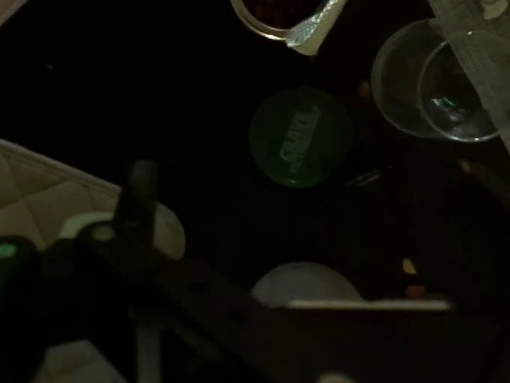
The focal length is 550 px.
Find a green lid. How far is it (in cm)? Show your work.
Pixel: (300, 127)
Opposite edges: (264, 173), (333, 98)
Apparent size = √((333 − 264)² + (173 − 98)²) = 102 px
Real size ≈ 8.6 cm
Distance from the camera = focal length × real size / apparent size = 550 × 8.6 / 102 = 46.4 cm
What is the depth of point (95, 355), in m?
0.496
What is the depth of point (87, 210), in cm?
47.3
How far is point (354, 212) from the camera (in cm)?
47.4
